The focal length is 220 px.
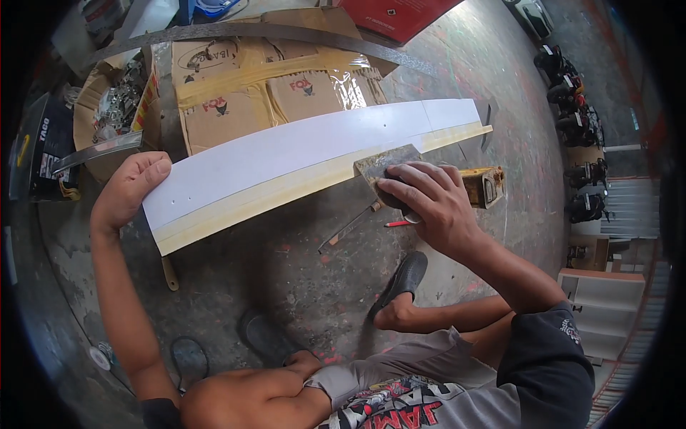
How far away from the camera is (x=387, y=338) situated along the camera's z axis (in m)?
0.688

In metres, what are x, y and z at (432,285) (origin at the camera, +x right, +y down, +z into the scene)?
(0.364, 0.304, 0.786)

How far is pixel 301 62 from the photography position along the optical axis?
293 millimetres

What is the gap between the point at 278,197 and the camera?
0.263 meters

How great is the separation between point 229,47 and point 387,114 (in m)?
0.289

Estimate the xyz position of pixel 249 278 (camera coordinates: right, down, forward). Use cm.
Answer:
(-23.3, 17.6, 50.6)

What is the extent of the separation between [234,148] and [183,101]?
111mm

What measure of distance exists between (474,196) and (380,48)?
473mm

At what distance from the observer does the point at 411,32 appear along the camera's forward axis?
432 mm

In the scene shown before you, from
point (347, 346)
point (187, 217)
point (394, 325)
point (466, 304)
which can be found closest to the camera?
point (187, 217)

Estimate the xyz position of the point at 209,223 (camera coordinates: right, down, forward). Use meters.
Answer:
(-0.155, 0.017, 0.228)

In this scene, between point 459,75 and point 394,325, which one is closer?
point 394,325

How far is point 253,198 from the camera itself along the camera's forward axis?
254 mm

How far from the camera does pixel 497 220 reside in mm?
1023

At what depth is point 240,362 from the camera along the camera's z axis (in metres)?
0.475

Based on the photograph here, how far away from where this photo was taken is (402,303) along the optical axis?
57.2 centimetres

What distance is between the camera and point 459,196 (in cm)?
25.7

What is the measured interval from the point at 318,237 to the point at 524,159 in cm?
178.6

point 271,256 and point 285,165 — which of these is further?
point 271,256

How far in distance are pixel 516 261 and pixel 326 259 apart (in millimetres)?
466

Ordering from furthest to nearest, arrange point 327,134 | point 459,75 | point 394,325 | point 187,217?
1. point 459,75
2. point 394,325
3. point 327,134
4. point 187,217

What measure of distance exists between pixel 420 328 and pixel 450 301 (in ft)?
1.585
